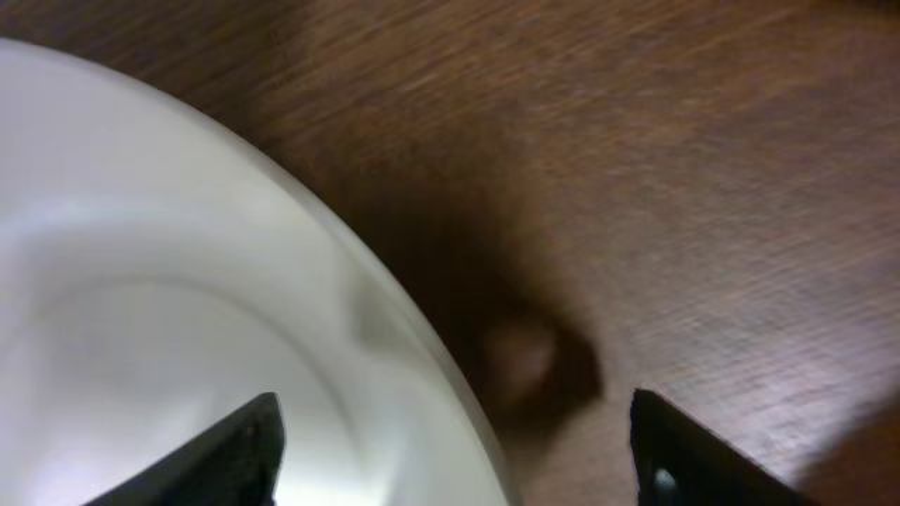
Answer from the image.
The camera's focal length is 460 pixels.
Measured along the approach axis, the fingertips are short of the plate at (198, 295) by 2.7 cm.
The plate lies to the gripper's left.
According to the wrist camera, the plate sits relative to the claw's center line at 1.4 cm up.
